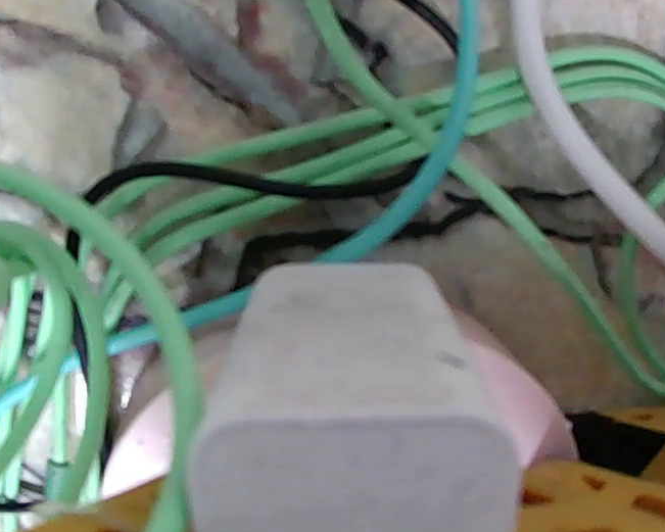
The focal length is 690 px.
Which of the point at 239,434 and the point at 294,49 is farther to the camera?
the point at 294,49

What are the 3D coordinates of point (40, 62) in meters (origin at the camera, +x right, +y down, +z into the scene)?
(-0.061, -0.040, 0.127)

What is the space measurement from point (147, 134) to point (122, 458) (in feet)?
0.211

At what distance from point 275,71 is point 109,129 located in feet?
0.118

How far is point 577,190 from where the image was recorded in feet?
0.482

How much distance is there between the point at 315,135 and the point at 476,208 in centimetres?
3.8

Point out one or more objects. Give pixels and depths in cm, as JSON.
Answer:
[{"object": "white plug", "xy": [353, 389], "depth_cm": 6.5}]

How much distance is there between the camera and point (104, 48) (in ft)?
0.419

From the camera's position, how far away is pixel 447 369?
0.228 ft

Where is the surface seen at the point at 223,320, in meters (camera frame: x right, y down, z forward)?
(-0.022, 0.011, 0.138)

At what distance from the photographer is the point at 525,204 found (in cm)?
14.6

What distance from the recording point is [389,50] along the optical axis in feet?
0.441

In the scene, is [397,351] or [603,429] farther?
[603,429]

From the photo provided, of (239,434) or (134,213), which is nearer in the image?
(239,434)

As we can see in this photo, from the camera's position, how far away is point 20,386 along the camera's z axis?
0.139 meters

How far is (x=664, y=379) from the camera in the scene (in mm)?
162

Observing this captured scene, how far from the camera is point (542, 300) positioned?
0.153m

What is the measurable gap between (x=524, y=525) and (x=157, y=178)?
0.097m
